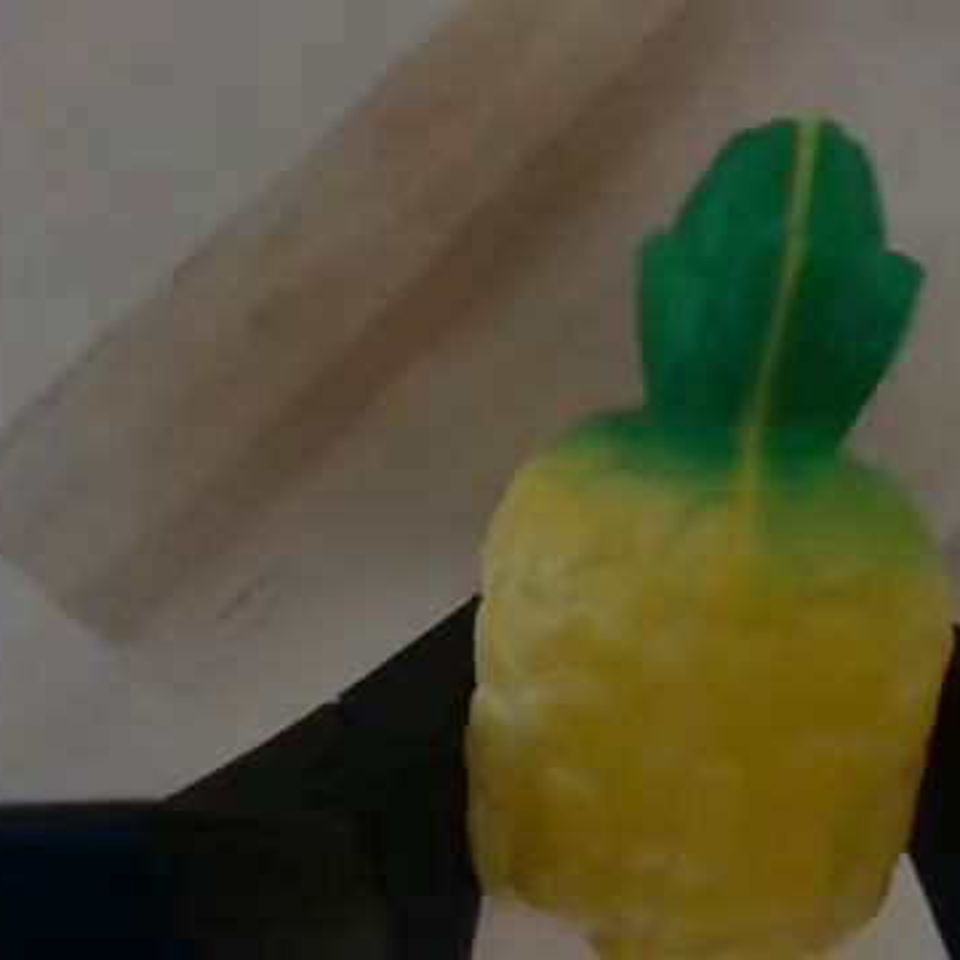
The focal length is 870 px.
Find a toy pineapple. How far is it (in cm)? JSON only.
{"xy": [716, 622], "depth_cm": 6.9}
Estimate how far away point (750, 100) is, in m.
0.10
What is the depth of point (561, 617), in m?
0.07
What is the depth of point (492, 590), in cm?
7.7
